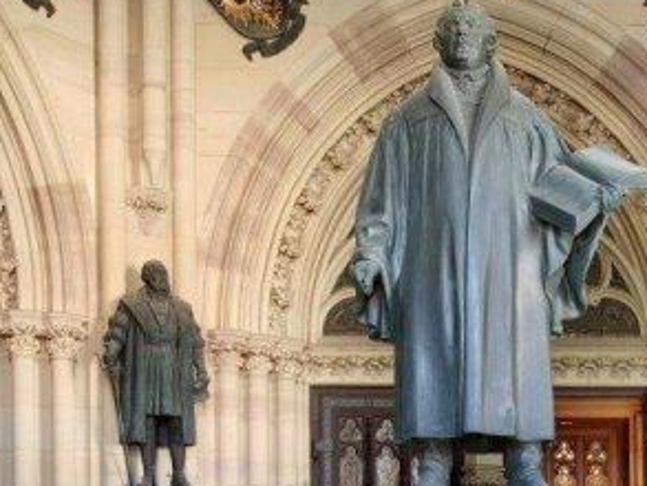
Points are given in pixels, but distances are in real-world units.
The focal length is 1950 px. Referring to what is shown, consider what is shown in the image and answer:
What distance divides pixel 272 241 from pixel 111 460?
1.86 meters

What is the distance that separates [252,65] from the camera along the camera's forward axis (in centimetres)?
1240

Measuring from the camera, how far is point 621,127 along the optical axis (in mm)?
12568

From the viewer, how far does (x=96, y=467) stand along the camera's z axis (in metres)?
11.6

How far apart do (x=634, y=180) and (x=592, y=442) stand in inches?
361

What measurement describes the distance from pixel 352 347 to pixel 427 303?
25.4ft

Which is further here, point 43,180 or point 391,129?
point 43,180

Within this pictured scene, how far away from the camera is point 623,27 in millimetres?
12391

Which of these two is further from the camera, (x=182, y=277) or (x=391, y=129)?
(x=182, y=277)

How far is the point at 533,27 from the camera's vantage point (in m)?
12.6

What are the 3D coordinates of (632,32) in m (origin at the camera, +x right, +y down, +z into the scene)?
(1.98, -1.35, 12.37)

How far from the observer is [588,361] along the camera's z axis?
1340 centimetres

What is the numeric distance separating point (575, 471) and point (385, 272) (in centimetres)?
914

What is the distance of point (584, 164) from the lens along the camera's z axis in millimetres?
5810

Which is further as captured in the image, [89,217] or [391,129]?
[89,217]

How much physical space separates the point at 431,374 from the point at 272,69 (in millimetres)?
6912

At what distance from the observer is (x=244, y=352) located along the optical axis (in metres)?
12.4

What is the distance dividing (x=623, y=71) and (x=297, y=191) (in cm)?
224

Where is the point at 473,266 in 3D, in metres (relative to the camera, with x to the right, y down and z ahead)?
(0.44, 0.07, 5.65)

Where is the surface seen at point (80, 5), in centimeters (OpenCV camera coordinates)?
(-147, -144, 1198)

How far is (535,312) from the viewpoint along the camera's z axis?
5.71 metres
